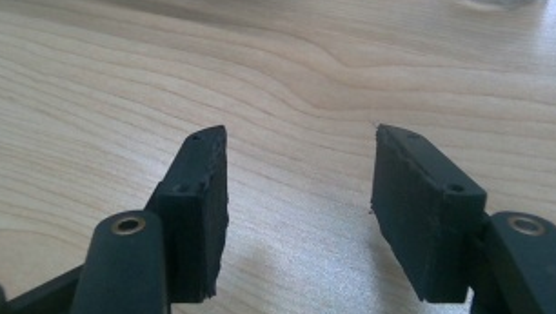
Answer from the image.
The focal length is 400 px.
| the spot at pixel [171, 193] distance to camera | 7 centimetres |
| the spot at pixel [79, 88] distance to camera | 18 centimetres |
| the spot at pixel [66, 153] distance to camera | 16 centimetres |
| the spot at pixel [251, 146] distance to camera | 15 centimetres |
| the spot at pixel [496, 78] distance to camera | 15 centimetres |
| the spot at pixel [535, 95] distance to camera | 14 centimetres |
